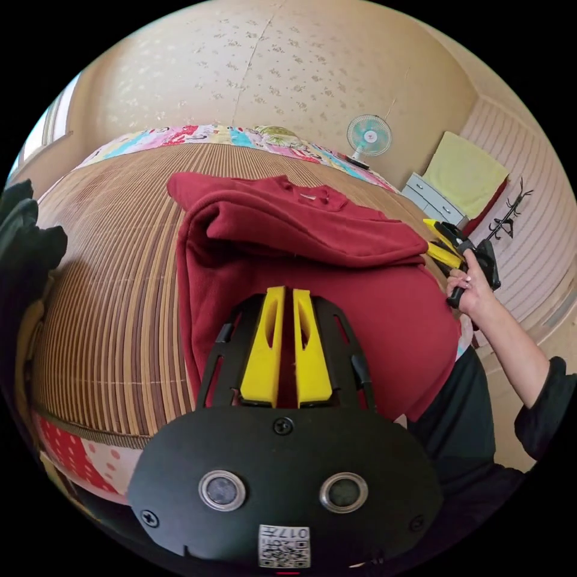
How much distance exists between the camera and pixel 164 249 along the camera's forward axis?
0.188m

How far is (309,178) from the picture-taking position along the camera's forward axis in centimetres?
55.7

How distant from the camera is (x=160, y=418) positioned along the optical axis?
0.093 m

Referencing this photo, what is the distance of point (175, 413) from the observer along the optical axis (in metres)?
0.101

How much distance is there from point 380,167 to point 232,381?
8.772 feet

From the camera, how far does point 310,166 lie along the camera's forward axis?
2.292ft

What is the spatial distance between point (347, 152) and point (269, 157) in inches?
59.37

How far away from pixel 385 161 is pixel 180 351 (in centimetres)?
269.7

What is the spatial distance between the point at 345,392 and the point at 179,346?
0.486 feet

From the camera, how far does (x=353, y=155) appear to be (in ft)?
4.488

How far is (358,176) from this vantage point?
0.961m

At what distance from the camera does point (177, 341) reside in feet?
0.448

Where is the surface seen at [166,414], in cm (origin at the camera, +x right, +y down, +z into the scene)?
(-10.5, 10.0, 9.7)

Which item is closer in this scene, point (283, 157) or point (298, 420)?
point (298, 420)

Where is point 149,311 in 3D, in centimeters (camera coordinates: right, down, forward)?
(-14.8, 1.7, 14.1)

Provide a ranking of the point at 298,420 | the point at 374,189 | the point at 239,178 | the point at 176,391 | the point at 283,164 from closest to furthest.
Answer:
the point at 298,420, the point at 176,391, the point at 239,178, the point at 283,164, the point at 374,189

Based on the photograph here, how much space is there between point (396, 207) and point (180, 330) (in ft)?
3.574

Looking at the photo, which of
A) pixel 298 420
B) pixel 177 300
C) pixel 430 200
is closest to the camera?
pixel 298 420

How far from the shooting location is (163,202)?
0.242 metres

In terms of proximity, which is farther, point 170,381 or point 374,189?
point 374,189

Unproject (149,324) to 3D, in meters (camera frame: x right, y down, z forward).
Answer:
(-0.142, 0.030, 0.134)

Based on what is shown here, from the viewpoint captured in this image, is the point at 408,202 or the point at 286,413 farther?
the point at 408,202

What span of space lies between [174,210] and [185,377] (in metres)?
0.276
